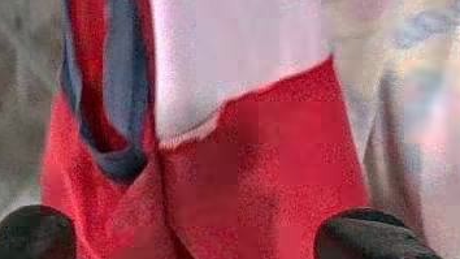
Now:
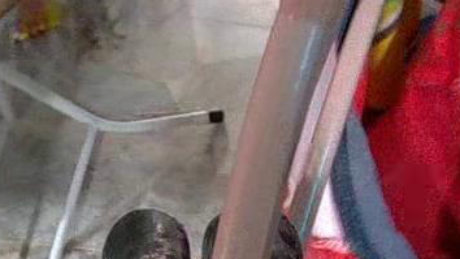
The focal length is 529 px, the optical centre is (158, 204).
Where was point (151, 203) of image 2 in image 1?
hidden
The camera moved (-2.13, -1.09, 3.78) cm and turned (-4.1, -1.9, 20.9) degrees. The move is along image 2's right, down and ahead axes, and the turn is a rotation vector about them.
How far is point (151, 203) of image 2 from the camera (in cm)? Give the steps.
Match in image 1: hidden, so can't triangulate
Depth ≈ 93.2 cm
